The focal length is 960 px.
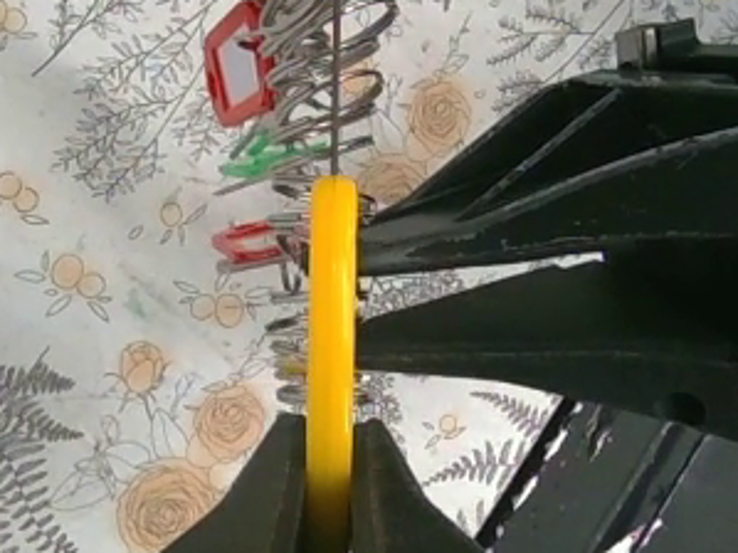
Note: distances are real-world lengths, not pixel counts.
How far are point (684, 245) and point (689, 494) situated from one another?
0.832ft

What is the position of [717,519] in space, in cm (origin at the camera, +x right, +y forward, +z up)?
(15.7, 43.2, -11.0)

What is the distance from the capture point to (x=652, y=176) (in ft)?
0.585

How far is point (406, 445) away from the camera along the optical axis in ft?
1.278

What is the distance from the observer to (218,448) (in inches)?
14.39

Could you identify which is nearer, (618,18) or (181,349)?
(181,349)

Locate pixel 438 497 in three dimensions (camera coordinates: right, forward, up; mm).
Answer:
(28, 394, -91)

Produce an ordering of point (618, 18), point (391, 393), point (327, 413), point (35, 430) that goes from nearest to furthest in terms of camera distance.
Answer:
1. point (327, 413)
2. point (35, 430)
3. point (391, 393)
4. point (618, 18)

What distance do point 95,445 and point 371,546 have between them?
28.0cm

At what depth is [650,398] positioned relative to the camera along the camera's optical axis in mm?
196

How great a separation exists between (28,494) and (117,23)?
17.5 cm

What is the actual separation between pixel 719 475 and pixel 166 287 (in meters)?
0.259

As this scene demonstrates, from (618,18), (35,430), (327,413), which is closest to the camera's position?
(327,413)

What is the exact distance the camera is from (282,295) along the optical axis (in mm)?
373

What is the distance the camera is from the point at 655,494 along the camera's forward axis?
42.4 centimetres

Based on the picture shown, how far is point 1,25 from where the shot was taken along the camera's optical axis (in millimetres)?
338

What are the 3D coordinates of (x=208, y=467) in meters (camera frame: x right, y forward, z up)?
(-0.061, 0.365, -0.073)

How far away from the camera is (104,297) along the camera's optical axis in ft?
1.152

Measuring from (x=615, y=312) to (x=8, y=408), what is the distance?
0.755 ft

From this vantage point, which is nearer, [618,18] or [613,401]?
[613,401]

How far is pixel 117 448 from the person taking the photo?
0.354 meters

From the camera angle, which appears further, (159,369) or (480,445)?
(480,445)

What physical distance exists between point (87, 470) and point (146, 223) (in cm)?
9.4
